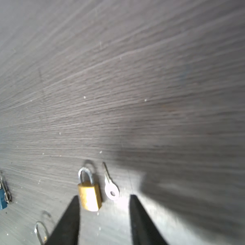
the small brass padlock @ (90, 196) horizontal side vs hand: Left.
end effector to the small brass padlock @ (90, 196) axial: 19 millimeters.
